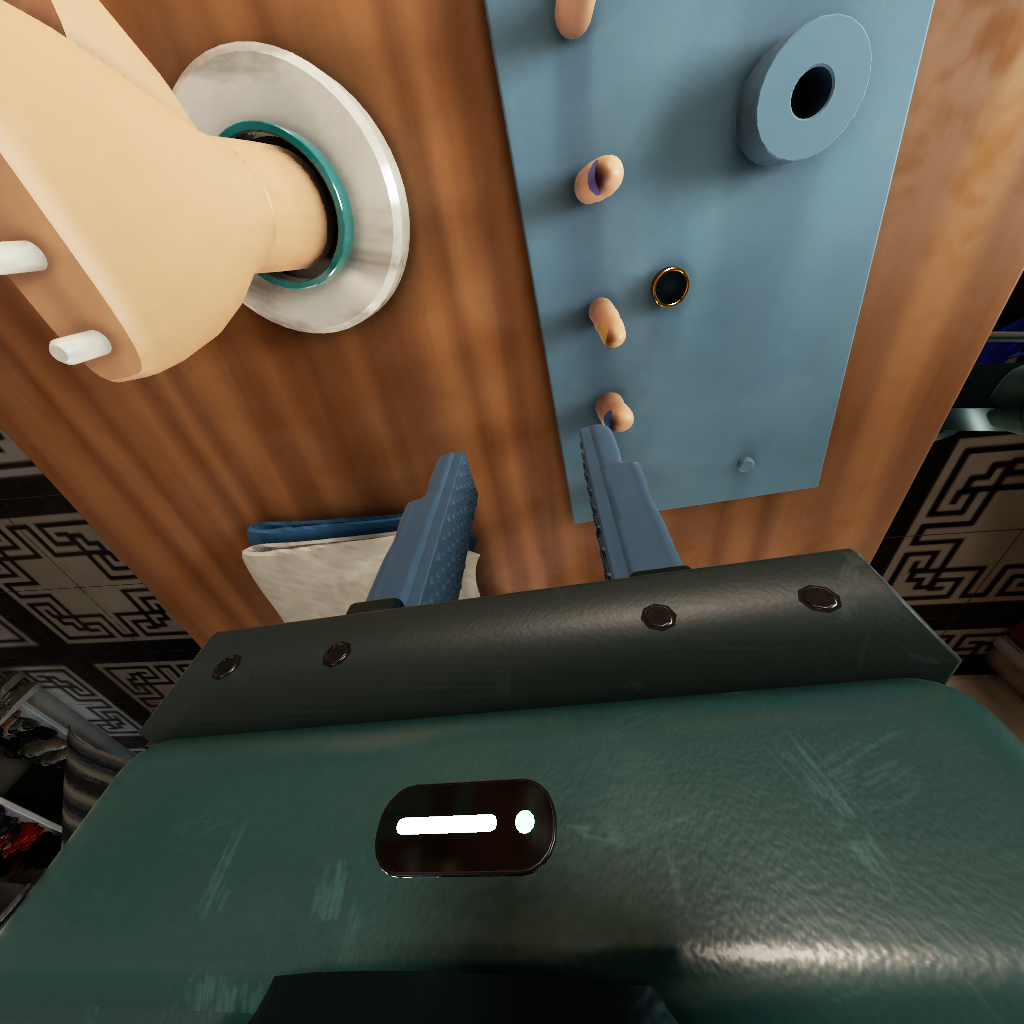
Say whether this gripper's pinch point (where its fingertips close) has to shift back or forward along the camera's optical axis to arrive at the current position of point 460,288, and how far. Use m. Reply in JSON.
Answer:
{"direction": "forward", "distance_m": 0.118}

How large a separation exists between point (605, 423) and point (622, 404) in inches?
0.63

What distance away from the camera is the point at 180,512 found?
15.39 inches

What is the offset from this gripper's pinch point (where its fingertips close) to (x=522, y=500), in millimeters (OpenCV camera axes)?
(4, 8, 215)

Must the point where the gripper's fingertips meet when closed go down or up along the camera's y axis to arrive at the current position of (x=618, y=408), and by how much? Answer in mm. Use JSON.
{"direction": "up", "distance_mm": 45}

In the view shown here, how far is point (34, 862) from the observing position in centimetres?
224.1

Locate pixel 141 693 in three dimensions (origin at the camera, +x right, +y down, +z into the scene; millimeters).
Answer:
(-1948, 954, 2150)

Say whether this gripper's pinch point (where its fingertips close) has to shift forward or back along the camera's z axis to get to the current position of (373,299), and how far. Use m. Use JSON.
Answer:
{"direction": "forward", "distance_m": 0.102}

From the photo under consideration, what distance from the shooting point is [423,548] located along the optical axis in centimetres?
10.6

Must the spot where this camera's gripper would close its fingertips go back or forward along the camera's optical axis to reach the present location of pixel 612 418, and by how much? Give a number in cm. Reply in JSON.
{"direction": "forward", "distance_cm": 9.6}

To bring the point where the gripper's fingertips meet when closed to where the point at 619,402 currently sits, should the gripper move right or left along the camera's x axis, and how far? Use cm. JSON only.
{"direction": "right", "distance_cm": 6.6}

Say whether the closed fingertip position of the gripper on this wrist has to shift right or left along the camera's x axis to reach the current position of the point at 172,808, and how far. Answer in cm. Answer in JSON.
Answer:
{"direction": "left", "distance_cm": 4.7}

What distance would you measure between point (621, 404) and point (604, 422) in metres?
0.015

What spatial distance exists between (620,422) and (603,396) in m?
0.056

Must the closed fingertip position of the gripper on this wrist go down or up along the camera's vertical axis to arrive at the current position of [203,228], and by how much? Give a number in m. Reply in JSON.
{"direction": "up", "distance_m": 0.085}

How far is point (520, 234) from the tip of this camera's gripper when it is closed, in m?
0.182

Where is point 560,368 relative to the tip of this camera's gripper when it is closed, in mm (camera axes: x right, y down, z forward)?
(29, -83, 136)

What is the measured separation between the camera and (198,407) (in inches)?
12.87

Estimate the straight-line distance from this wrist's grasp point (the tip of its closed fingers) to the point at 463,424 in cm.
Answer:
18.7

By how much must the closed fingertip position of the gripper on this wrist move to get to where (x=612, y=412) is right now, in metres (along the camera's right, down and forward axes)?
(0.056, -0.042, 0.097)
